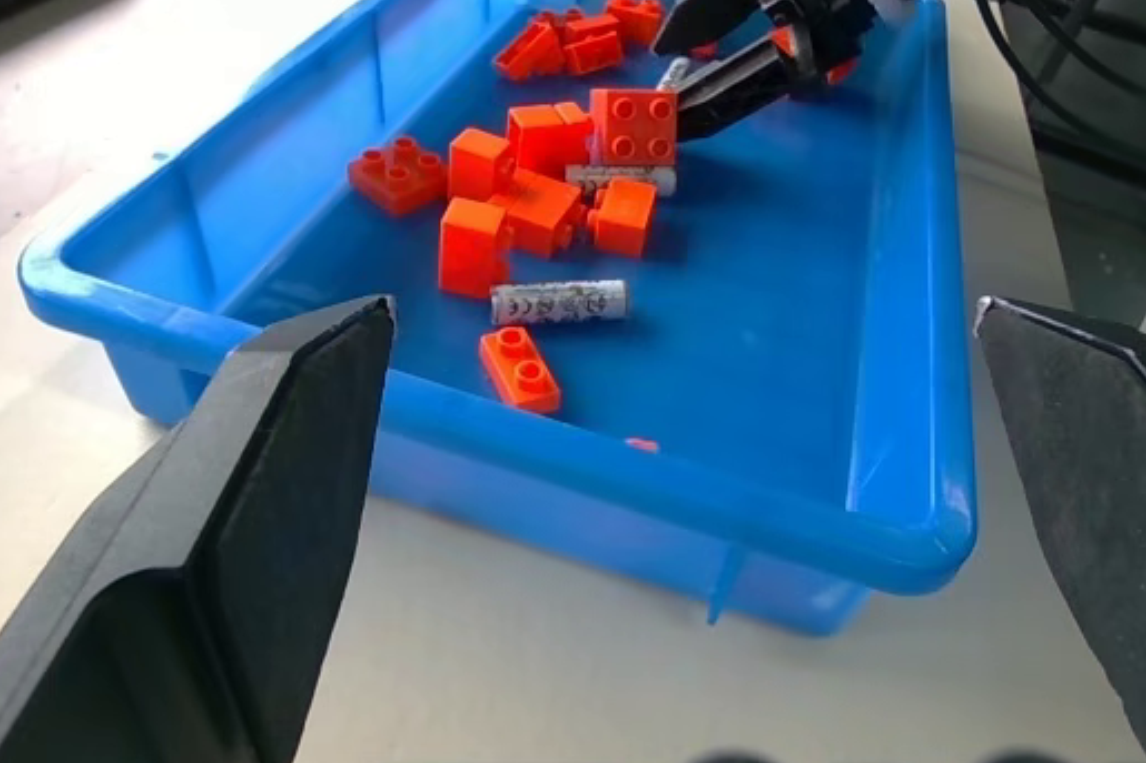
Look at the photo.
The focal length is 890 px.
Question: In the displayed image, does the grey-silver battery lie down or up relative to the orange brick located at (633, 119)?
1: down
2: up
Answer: 1

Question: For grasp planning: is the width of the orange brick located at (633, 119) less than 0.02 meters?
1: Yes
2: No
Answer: 2

